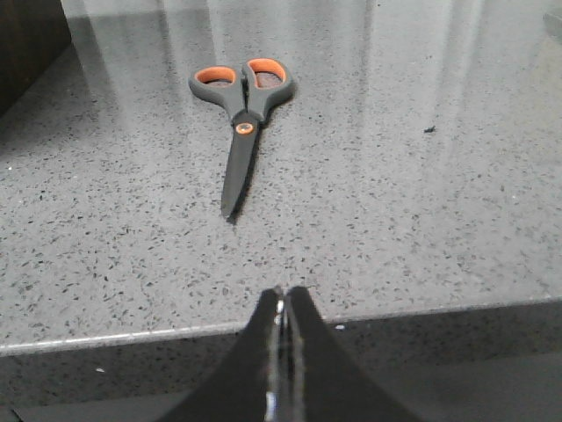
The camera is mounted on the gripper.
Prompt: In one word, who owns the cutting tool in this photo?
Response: Unknown

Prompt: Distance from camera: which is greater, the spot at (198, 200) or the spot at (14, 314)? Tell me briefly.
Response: The spot at (198, 200) is the farther one.

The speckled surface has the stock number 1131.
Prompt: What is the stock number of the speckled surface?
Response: It is 1131.

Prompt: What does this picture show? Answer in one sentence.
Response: A pair of scissors with grey and orange handles lies on a speckled grey countertop, with the dark tip of a gripper at the bottom edge.

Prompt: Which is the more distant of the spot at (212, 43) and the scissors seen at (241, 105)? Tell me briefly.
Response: the spot at (212, 43)

